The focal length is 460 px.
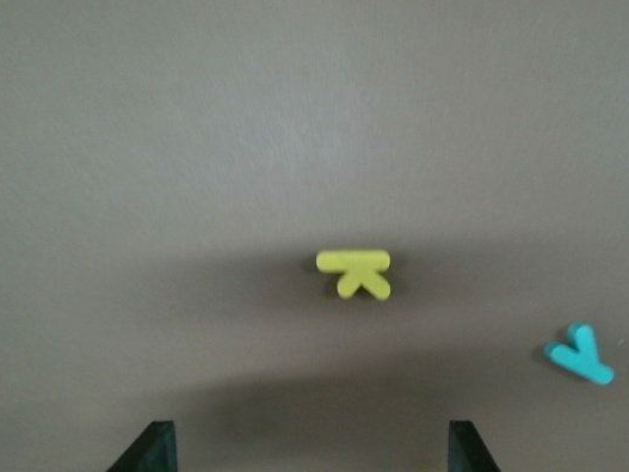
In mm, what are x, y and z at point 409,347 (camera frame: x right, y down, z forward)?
(46, 54, 219)

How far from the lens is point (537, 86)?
0.692 ft

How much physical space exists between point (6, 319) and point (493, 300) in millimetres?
227

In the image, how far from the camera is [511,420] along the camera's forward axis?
222mm

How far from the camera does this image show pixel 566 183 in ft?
0.703

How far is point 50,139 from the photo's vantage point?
0.212 meters

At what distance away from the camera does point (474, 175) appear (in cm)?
21.4

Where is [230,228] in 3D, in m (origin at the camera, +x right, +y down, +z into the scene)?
(-0.038, -0.003, 0.215)

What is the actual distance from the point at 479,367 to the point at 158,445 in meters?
0.152

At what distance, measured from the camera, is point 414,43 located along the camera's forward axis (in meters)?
0.210

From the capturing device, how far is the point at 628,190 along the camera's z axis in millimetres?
215

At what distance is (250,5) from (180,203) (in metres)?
0.092

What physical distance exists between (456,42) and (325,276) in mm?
123

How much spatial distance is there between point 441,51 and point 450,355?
0.142m

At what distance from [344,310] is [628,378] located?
0.493 ft

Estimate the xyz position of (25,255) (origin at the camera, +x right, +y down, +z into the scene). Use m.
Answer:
(-0.130, 0.009, 0.215)

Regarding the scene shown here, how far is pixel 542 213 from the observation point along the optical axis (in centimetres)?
21.5

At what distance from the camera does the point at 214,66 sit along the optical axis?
210mm
